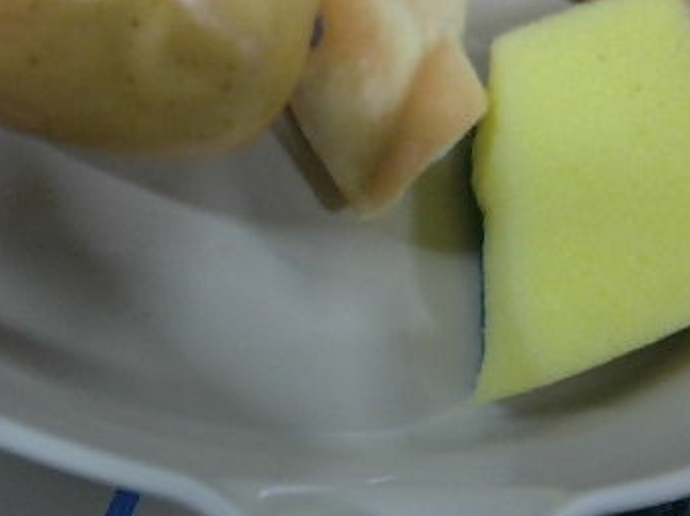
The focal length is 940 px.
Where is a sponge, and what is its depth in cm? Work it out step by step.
Pixel: (632, 212)
Endpoints: (518, 28), (647, 343)
Span in the image = sqrt((647 - 518)^2 + (343 - 28)^2) = 340 px
Actual span ≈ 6.7 cm
Depth = focal length * actual span / span in the image = 940 * 6.7 / 340 = 18.5 cm
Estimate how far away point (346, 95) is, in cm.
17.8
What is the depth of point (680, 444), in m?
0.15
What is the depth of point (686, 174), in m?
0.18
